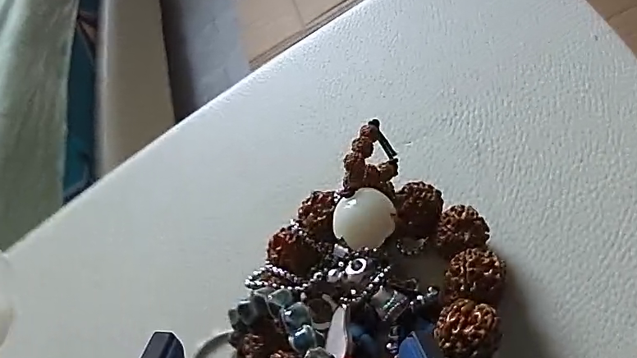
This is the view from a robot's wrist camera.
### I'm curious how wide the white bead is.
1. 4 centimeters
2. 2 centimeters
2

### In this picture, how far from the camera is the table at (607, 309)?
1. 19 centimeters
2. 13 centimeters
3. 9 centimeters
2

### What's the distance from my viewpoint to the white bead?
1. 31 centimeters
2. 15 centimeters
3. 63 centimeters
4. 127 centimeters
2

